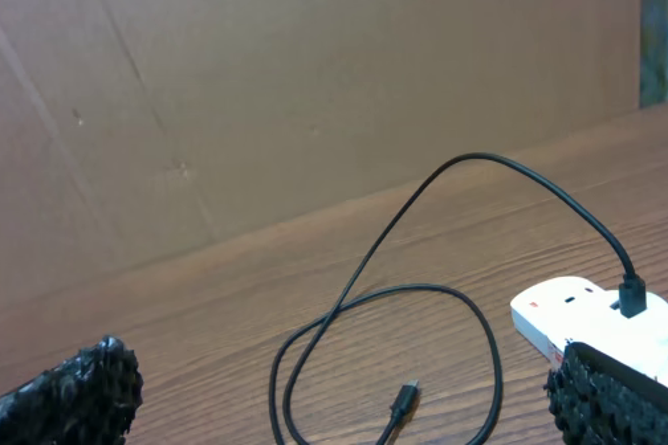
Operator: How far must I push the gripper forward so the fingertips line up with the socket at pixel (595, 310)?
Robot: 13.9 cm
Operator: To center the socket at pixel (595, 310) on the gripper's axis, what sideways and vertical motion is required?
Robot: 14.7 cm right; 9.5 cm down
